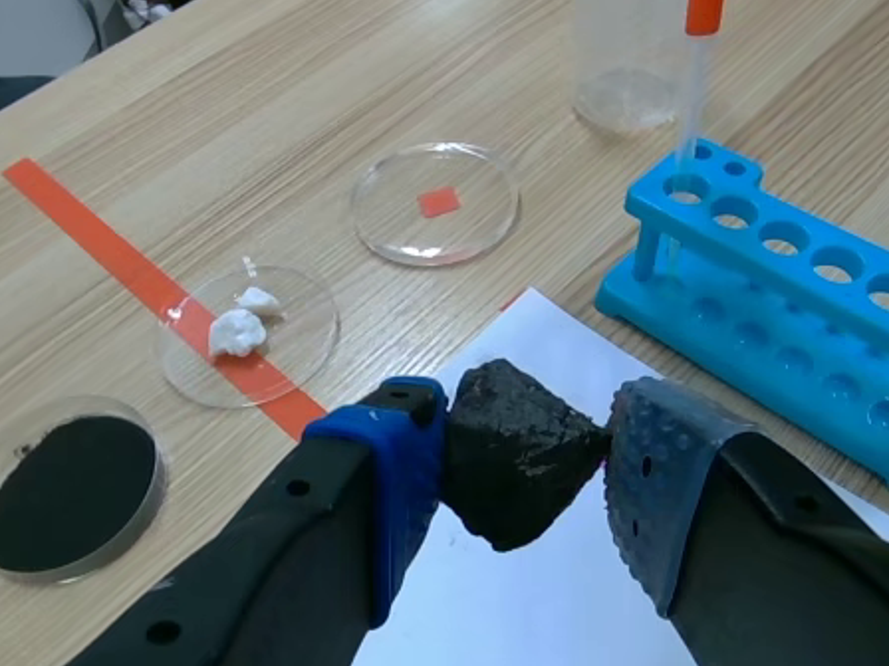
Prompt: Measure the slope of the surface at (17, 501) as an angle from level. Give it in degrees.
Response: 4

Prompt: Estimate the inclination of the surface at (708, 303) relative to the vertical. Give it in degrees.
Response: 87

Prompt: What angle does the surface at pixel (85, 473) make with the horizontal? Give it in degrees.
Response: 4

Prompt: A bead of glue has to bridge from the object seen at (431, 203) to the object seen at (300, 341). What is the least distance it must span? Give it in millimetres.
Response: 35

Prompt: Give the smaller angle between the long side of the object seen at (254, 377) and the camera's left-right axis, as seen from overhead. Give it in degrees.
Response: 44

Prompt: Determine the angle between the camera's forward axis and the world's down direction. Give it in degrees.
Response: 39

